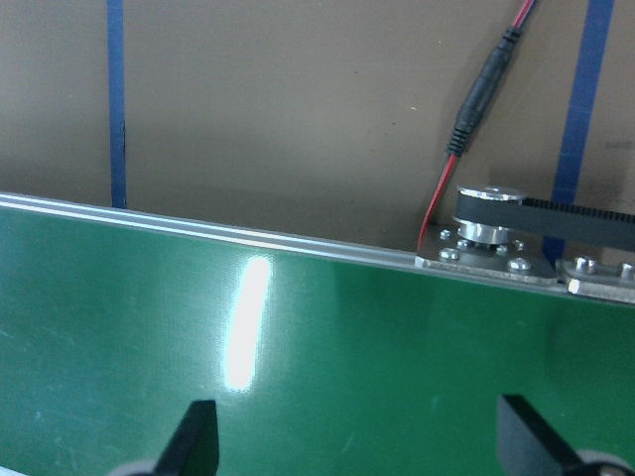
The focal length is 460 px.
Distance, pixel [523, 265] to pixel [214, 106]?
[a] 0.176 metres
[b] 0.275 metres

a

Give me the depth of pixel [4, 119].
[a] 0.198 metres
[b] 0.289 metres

b

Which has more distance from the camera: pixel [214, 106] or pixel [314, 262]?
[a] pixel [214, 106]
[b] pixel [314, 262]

a

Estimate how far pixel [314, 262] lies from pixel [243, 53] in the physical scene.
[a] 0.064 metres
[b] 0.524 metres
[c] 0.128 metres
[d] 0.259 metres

c

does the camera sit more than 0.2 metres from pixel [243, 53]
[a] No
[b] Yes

b

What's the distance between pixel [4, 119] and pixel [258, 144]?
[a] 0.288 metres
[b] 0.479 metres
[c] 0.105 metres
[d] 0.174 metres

d

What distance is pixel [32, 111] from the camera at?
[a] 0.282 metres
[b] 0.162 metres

a

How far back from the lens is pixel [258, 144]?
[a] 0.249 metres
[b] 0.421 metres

a

